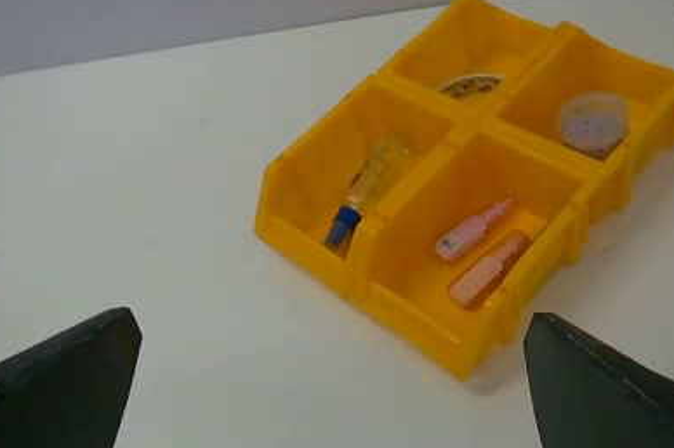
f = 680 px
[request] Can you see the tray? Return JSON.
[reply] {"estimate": true}
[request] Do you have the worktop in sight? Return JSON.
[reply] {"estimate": true}
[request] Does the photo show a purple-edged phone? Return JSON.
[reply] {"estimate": false}
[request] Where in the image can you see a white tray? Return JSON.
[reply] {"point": null}
